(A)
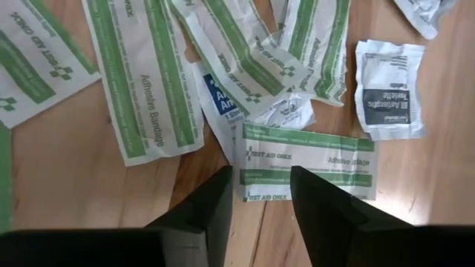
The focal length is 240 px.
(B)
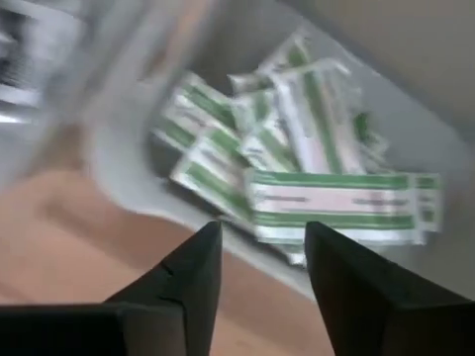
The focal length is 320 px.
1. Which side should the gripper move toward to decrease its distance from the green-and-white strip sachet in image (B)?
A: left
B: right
B
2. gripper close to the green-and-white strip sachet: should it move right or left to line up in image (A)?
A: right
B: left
B
